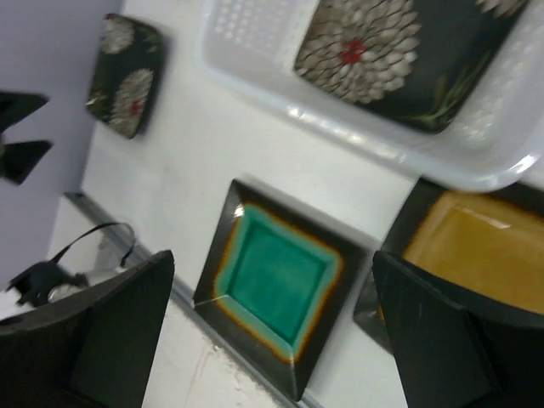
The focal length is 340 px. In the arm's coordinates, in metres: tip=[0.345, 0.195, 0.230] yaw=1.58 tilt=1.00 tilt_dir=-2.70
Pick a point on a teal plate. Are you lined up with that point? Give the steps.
Teal plate: at (276, 280)
Going straight down, the gripper lands at: (395, 234)
Error right in the image ≈ -0.154 m
Error up in the image ≈ -0.063 m
Image right, in the arm's axes = (cos(yaw), sin(yaw)) = (cos(1.58), sin(1.58)) = (-0.009, 1.000)
Image up, in the arm's axes = (-sin(yaw), cos(yaw)) = (-1.000, -0.009)
Move = error right × image right + error up × image up = -0.154 × (-0.009, 1.000) + (-0.063) × (-1.000, -0.009) = (0.064, -0.153) m
Goal = tip + move = (0.345, 0.195) + (0.064, -0.153) = (0.409, 0.042) m
Length of the move = √(0.064² + (-0.153)²) = 0.166 m
Lined up (within 0.02 m)? 0.166 ≥ 0.02, so no
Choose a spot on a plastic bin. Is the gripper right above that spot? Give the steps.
Plastic bin: at (254, 80)
Going straight down, the gripper lands at: (395, 234)
Error right in the image ≈ -0.127 m
Error up in the image ≈ 0.164 m
Image right, in the arm's axes = (cos(yaw), sin(yaw)) = (cos(1.58), sin(1.58)) = (-0.009, 1.000)
Image up, in the arm's axes = (-sin(yaw), cos(yaw)) = (-1.000, -0.009)
Move = error right × image right + error up × image up = -0.127 × (-0.009, 1.000) + 0.164 × (-1.000, -0.009) = (-0.163, -0.128) m
Goal = tip + move = (0.345, 0.195) + (-0.163, -0.128) = (0.182, 0.067) m
Length of the move = √((-0.163)² + (-0.128)²) = 0.207 m
Lined up (within 0.02 m)? 0.207 ≥ 0.02, so no
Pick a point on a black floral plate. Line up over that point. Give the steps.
Black floral plate: at (399, 51)
Going straight down, the gripper lands at: (395, 234)
Error right in the image ≈ 0.008 m
Error up in the image ≈ 0.187 m
Image right, in the arm's axes = (cos(yaw), sin(yaw)) = (cos(1.58), sin(1.58)) = (-0.009, 1.000)
Image up, in the arm's axes = (-sin(yaw), cos(yaw)) = (-1.000, -0.009)
Move = error right × image right + error up × image up = 0.008 × (-0.009, 1.000) + 0.187 × (-1.000, -0.009) = (-0.187, 0.006) m
Goal = tip + move = (0.345, 0.195) + (-0.187, 0.006) = (0.158, 0.201) m
Length of the move = √((-0.187)² + 0.006²) = 0.187 m
Lined up before the move (within 0.02 m)? 0.187 ≥ 0.02, so no
